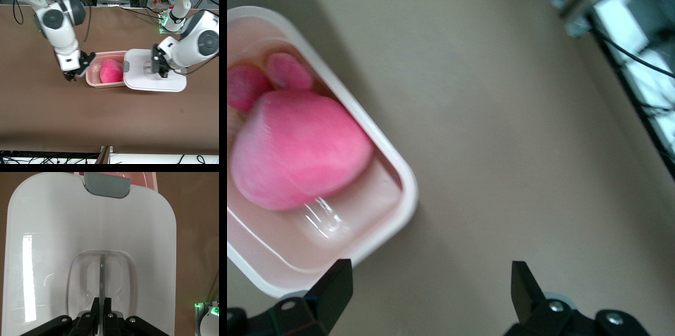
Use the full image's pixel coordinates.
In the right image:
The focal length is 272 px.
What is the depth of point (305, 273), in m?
0.367
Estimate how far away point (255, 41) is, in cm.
35.9
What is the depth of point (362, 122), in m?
0.333
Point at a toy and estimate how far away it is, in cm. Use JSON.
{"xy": [297, 151], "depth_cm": 32.4}
